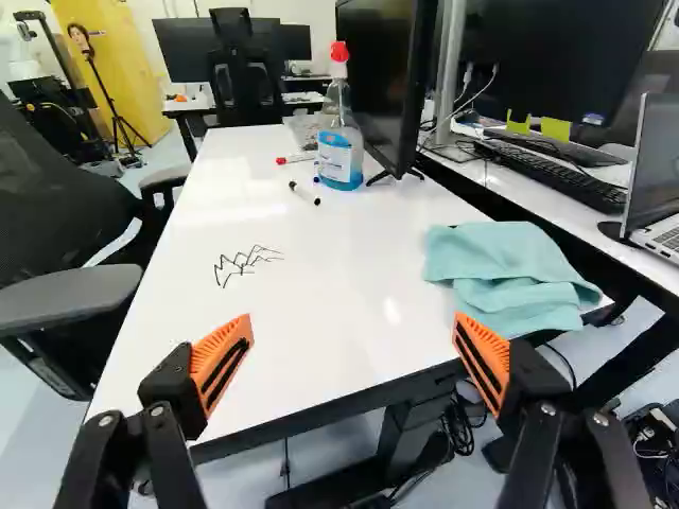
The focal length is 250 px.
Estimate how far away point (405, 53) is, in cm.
42.1
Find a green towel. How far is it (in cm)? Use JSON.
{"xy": [508, 275], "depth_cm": 31.6}
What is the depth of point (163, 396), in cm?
10.4
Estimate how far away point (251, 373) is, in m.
0.246
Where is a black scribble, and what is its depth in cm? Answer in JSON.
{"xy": [243, 264], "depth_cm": 38.2}
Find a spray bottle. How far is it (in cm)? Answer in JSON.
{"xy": [340, 148], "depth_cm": 53.8}
